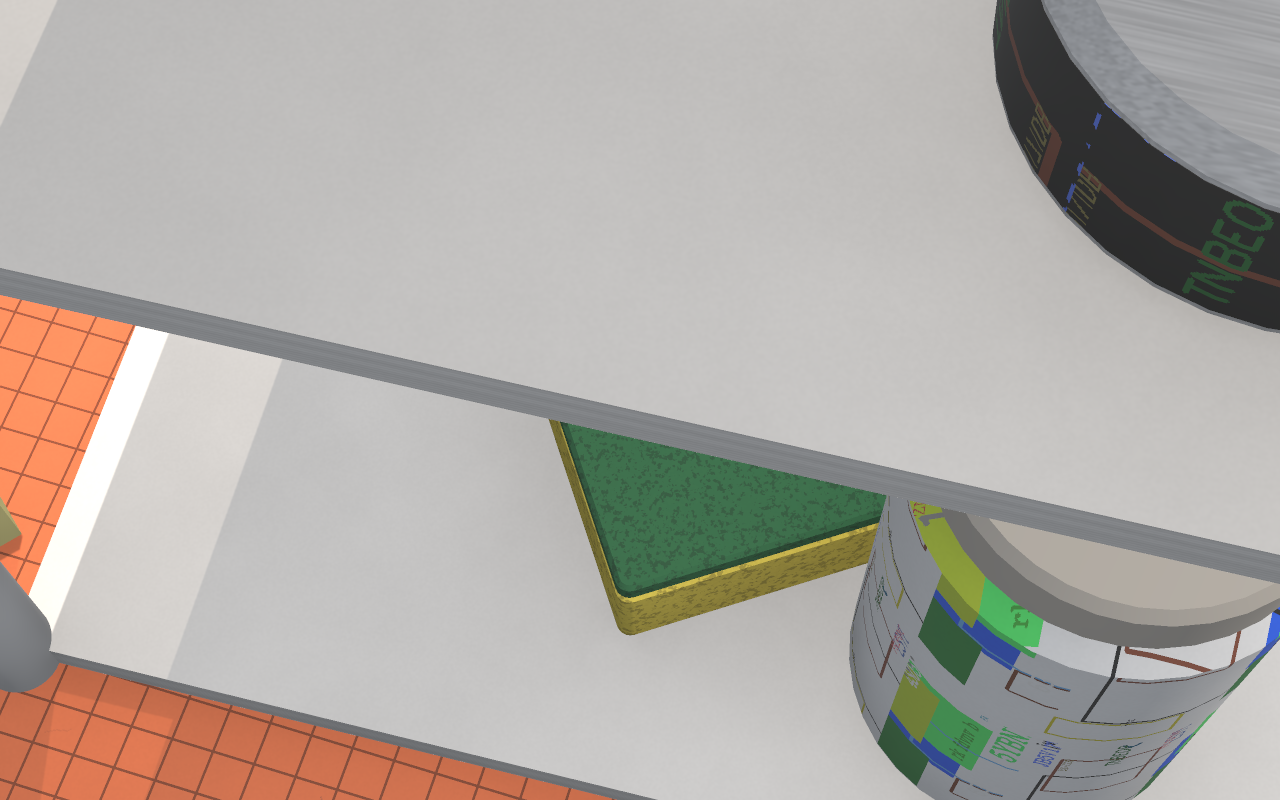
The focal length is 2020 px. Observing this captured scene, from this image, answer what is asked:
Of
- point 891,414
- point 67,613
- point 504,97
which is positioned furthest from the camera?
point 67,613

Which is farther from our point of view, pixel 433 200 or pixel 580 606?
pixel 580 606

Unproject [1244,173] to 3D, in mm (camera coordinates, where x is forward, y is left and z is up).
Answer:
(232, -69, 26)

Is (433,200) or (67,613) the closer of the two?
(433,200)

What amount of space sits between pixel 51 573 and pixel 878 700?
0.19 m

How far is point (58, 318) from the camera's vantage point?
49.2 centimetres

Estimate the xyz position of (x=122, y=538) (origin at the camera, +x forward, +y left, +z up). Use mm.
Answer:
(458, 117, -31)

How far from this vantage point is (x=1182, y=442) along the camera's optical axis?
0.25 m

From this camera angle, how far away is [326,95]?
0.905ft

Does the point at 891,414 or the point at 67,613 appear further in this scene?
the point at 67,613

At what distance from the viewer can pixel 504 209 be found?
0.27 metres

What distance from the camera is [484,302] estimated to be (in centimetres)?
26.2

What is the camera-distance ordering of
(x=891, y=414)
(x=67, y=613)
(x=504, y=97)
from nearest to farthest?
(x=891, y=414), (x=504, y=97), (x=67, y=613)

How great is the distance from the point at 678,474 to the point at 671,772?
0.06 meters

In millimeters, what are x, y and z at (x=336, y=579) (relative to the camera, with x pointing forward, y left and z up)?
(454, 68, -40)

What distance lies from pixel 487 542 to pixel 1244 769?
0.17 m

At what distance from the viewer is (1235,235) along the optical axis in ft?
0.79

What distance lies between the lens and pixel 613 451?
433 millimetres

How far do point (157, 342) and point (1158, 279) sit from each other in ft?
0.94

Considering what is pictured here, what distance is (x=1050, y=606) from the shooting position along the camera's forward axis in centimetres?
32.0

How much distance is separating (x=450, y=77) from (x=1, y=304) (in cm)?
25.4

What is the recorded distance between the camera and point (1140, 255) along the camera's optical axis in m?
0.26

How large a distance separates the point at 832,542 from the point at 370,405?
0.377 ft
